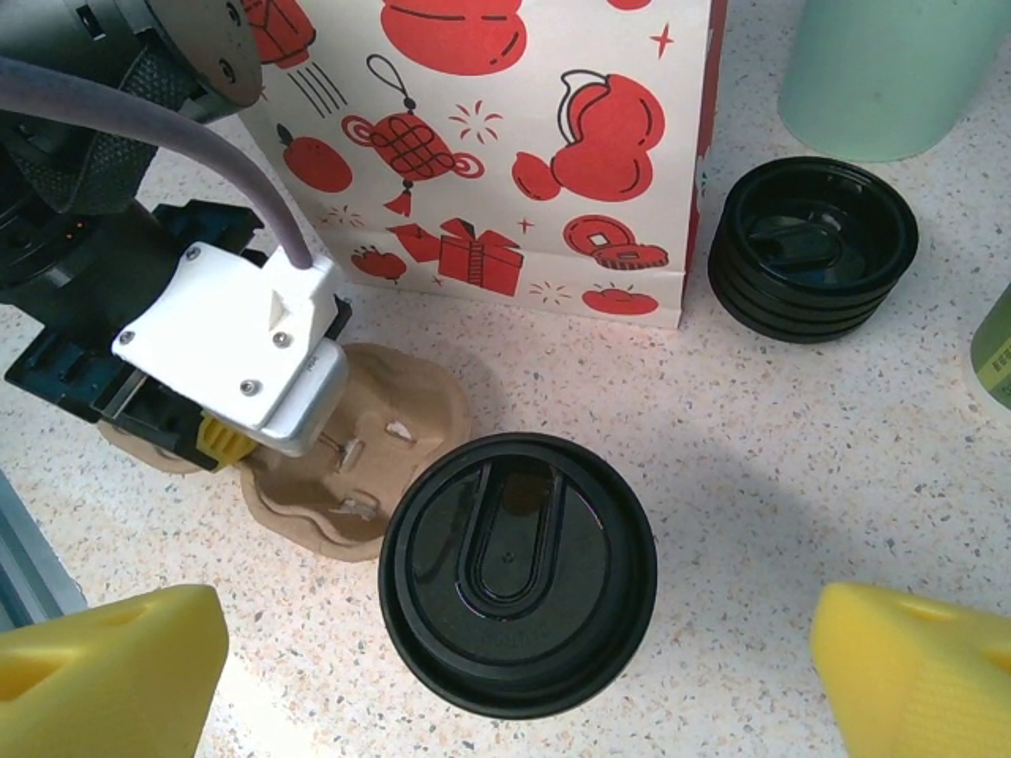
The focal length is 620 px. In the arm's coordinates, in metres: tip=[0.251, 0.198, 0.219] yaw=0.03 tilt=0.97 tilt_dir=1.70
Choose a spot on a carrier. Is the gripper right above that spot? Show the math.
Carrier: at (372, 458)
Going straight down, the gripper lands at: (565, 665)
Offset right in the picture ≈ -0.111 m
Offset up in the picture ≈ 0.115 m
Picture right, in the arm's axes = (cos(yaw), sin(yaw)) = (cos(0.03), sin(0.03)) = (1.000, 0.030)
Picture up, in the arm's axes = (-sin(yaw), cos(yaw)) = (-0.030, 1.000)
Move = offset right × picture right + offset up × picture up = -0.111 × (1.000, 0.030) + 0.115 × (-0.030, 1.000) = (-0.114, 0.112) m
Target = tip + move = (0.251, 0.198) + (-0.114, 0.112) = (0.137, 0.310) m
Distance to move = √((-0.114)² + 0.112²) = 0.160 m
Lined up (within 0.02 m)? 0.160 ≥ 0.02, so no
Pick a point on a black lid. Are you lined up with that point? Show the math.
Black lid: at (518, 572)
Going straight down, the gripper lands at: (565, 665)
Offset right in the picture ≈ -0.013 m
Offset up in the picture ≈ 0.025 m
Picture right, in the arm's axes = (cos(yaw), sin(yaw)) = (cos(0.03), sin(0.03)) = (1.000, 0.030)
Picture up, in the arm's axes = (-sin(yaw), cos(yaw)) = (-0.030, 1.000)
Move = offset right × picture right + offset up × picture up = -0.013 × (1.000, 0.030) + 0.025 × (-0.030, 1.000) = (-0.014, 0.025) m
Target = tip + move = (0.251, 0.198) + (-0.014, 0.025) = (0.237, 0.223) m
Distance to move = √((-0.014)² + 0.025²) = 0.029 m
Lined up (within 0.02 m)? 0.029 ≥ 0.02, so no
